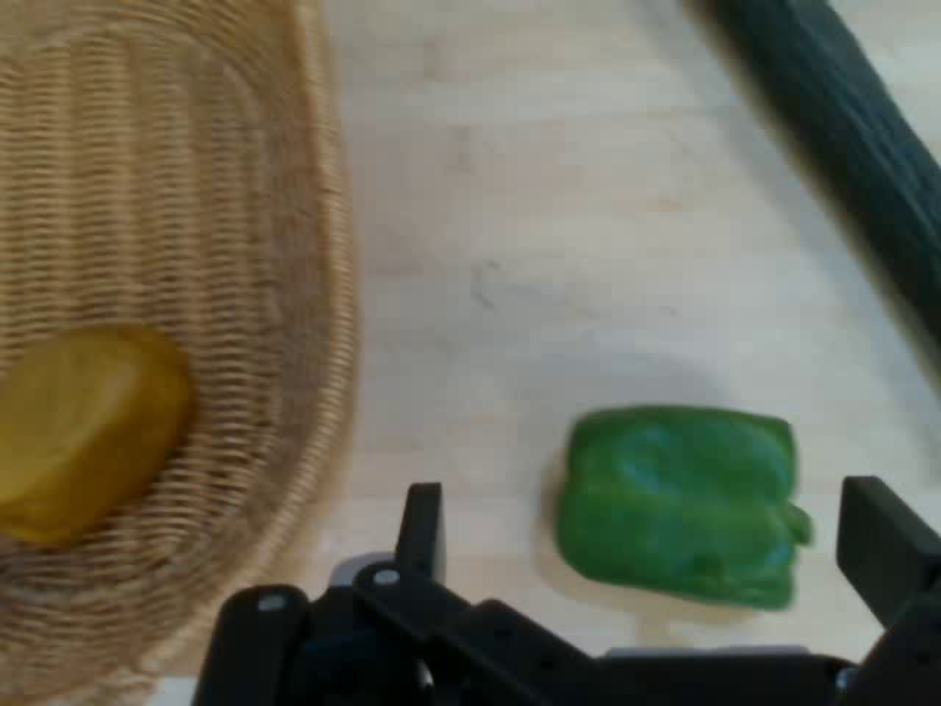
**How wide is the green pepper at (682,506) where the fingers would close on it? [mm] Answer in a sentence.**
The physical width of the green pepper at (682,506) comes out to 84 mm.

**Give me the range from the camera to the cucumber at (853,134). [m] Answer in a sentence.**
The cucumber at (853,134) appears at a camera distance of 0.351 m.

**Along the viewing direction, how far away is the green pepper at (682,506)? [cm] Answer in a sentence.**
The z-distance from the camera to the green pepper at (682,506) is 29.7 cm.

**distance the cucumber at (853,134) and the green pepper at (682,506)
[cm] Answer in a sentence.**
distance from the cucumber at (853,134) to the green pepper at (682,506) is roughly 16.7 cm

